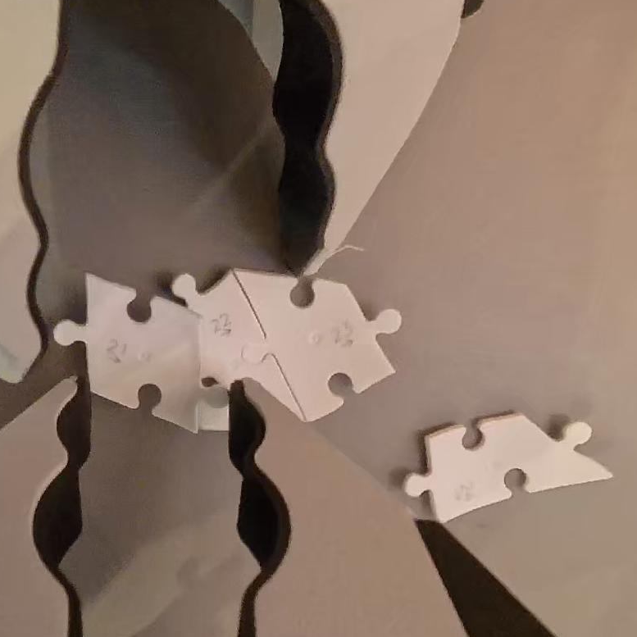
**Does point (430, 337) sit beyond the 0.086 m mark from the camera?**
Yes.

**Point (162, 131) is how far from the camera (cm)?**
Approximately 15.3 cm.

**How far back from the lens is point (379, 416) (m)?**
Approximately 0.169 m.

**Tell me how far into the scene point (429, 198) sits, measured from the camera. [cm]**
Approximately 16.5 cm.

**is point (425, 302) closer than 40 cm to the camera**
Yes.

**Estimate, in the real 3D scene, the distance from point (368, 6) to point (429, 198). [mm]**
Approximately 64 mm.

